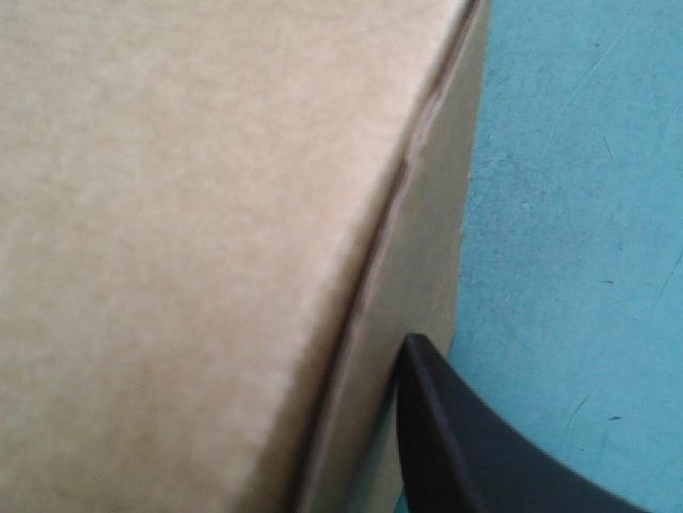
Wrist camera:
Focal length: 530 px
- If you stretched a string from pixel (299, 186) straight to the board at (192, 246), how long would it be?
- The distance from pixel (299, 186) to the board at (192, 246) is 0.017 m.
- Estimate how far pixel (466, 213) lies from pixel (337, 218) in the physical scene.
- As the crow flies, pixel (337, 218) to pixel (466, 213) is 0.186 m.
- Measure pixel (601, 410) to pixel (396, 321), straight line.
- As the crow flies, pixel (601, 410) to pixel (396, 321) is 0.158 m.
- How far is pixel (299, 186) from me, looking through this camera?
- The picture puts pixel (299, 186) at a depth of 0.077 m.
